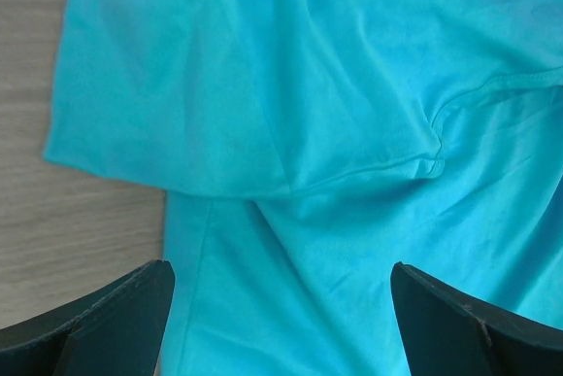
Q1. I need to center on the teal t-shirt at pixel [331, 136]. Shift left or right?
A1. Right.

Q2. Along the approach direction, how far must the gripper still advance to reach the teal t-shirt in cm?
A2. About 10.9 cm.

